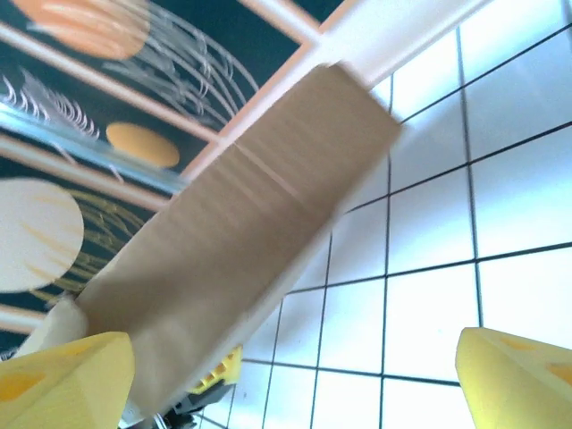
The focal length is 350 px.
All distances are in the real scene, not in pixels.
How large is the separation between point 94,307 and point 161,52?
22.18 inches

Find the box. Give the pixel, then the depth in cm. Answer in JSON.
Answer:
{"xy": [250, 231], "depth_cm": 14.3}

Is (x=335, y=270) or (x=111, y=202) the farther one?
(x=111, y=202)

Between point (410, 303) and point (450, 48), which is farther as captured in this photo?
point (450, 48)

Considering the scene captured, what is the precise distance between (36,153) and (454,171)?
898mm

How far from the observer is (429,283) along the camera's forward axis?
0.335m

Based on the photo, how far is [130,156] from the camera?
912 mm

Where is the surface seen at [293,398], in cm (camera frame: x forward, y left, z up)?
(43.4, -1.0, -22.2)

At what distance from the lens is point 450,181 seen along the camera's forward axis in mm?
356

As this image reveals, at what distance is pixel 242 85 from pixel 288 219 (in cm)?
53.8

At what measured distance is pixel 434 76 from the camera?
16.86 inches

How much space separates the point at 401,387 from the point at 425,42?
42.2cm

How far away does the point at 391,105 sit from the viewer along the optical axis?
1.569ft

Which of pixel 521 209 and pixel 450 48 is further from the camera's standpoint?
pixel 450 48

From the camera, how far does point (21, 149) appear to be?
0.811m

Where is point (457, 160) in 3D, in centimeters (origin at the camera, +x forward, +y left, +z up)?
(35.7, -17.4, 5.9)

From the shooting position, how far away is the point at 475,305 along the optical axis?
29.1 centimetres

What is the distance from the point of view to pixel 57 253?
0.798 meters
